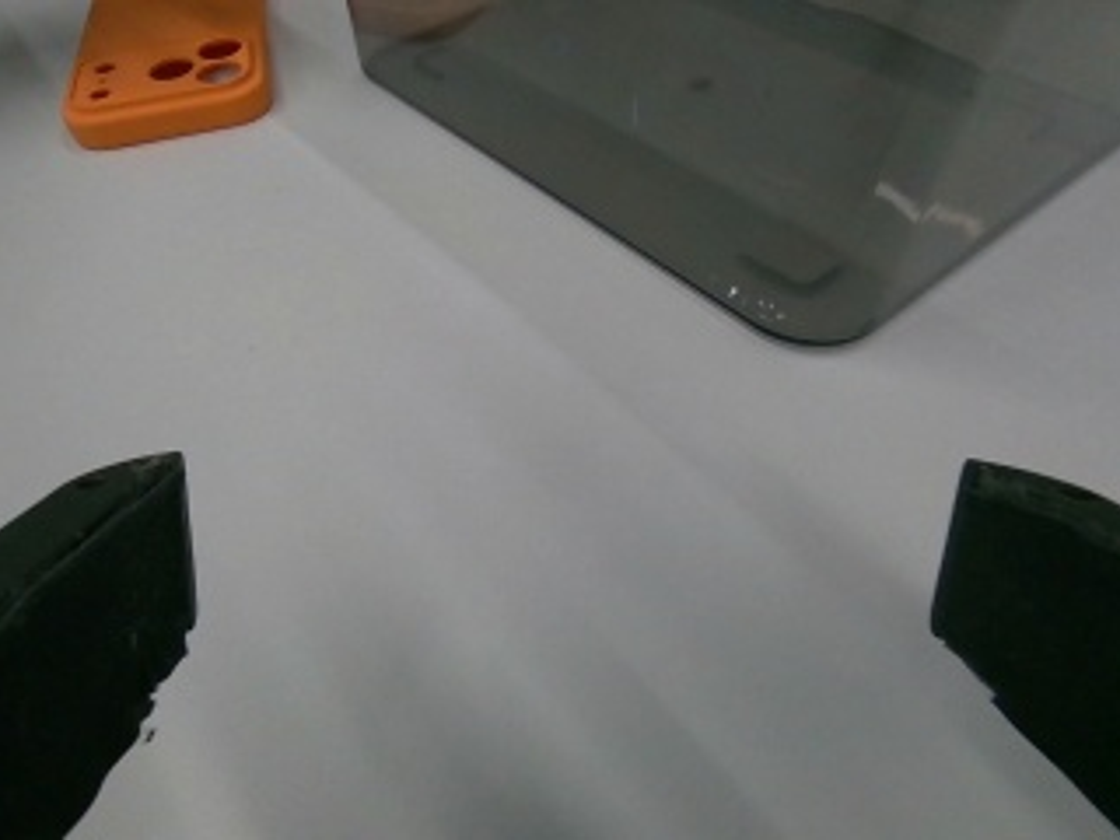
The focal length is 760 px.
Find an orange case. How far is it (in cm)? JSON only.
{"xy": [169, 78], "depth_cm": 28.7}
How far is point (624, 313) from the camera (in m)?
0.202
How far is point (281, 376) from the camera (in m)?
0.198
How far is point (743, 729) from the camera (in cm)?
13.4
